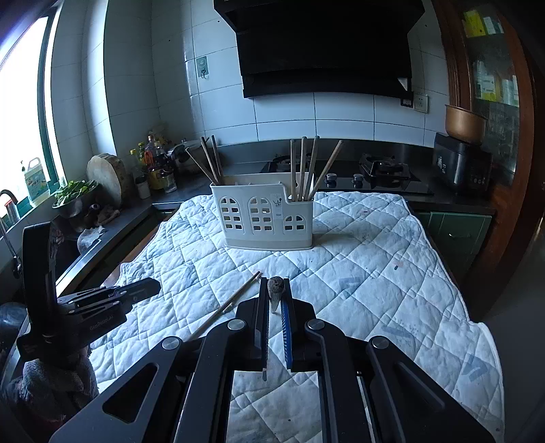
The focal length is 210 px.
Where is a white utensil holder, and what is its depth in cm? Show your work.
Location: (258, 217)
Endpoints: (218, 213), (312, 210)
Apparent span = √((312 - 218)² + (213 - 210)²) = 94 px
Physical span ≈ 18.2 cm
Distance = focal length × physical span / apparent span = 210 × 18.2 / 94 = 40.7 cm
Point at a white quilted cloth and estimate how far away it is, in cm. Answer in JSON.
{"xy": [371, 276], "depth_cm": 33.8}
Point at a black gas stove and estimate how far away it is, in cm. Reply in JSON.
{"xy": [373, 172], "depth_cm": 78.7}
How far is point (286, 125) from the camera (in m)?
1.032
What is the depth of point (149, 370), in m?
0.048
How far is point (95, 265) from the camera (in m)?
0.518
